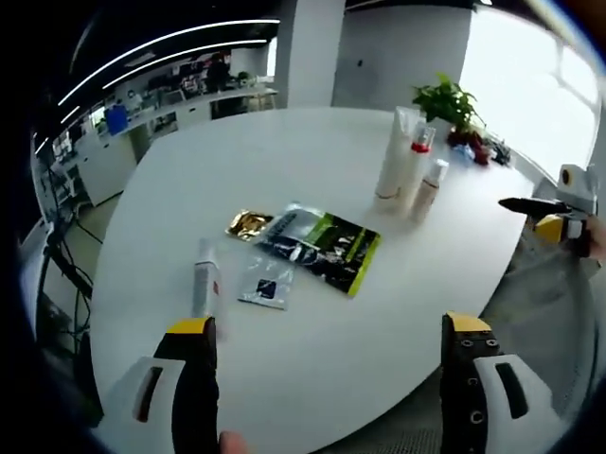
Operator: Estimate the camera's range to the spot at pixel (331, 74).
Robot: Depth: 2.21 m.
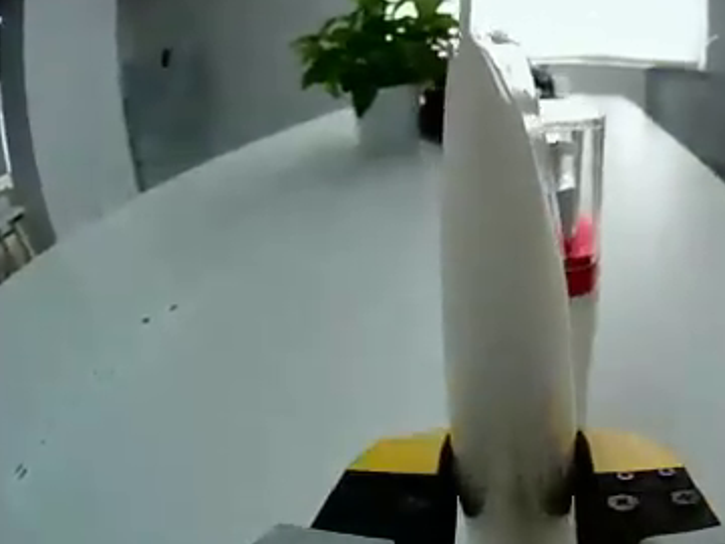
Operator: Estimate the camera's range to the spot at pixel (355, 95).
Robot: Depth: 0.74 m.
